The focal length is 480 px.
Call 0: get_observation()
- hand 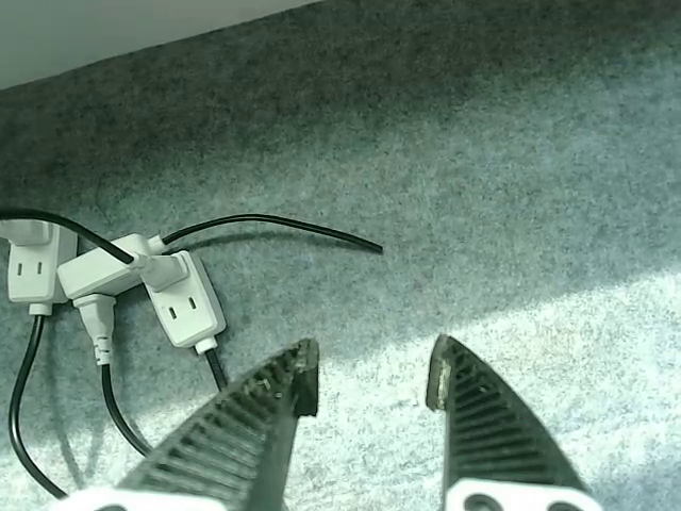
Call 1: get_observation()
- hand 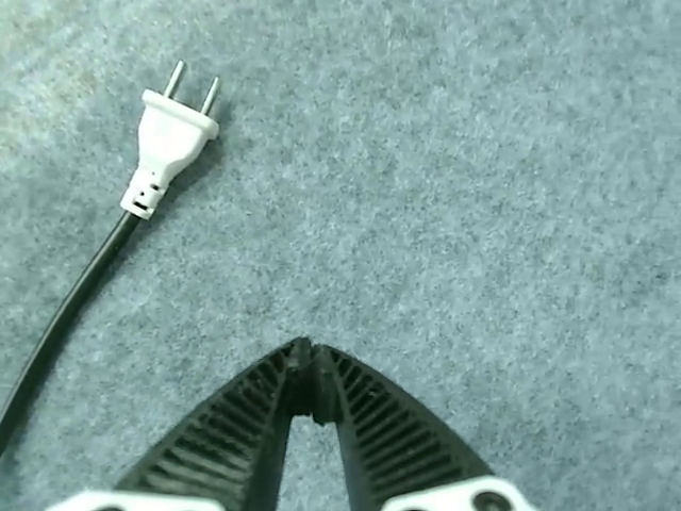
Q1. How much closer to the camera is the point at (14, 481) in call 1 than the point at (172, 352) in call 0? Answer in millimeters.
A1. 129mm

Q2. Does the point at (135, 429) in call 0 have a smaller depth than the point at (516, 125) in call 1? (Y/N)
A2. N

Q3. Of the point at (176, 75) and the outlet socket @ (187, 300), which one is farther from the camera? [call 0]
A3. The point at (176, 75)

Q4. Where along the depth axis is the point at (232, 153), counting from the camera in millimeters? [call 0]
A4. Roughly 300mm

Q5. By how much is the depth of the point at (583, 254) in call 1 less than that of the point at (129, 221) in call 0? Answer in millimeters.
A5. 103mm

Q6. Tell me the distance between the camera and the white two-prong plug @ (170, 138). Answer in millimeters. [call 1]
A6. Roughly 156mm

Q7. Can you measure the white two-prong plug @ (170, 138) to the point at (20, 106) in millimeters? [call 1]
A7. Roughly 52mm

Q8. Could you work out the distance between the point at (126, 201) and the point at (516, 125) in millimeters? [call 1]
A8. Roughly 148mm

